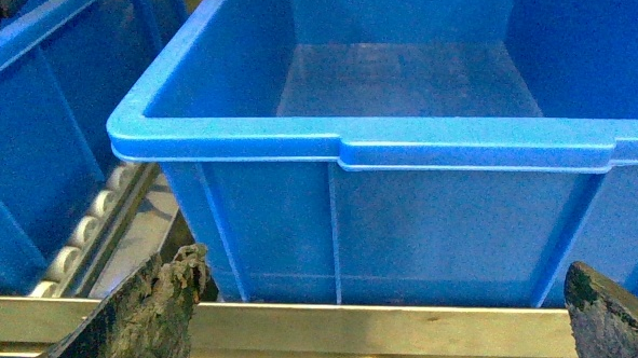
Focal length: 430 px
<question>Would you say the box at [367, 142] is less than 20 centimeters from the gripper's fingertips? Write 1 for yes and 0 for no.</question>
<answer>1</answer>
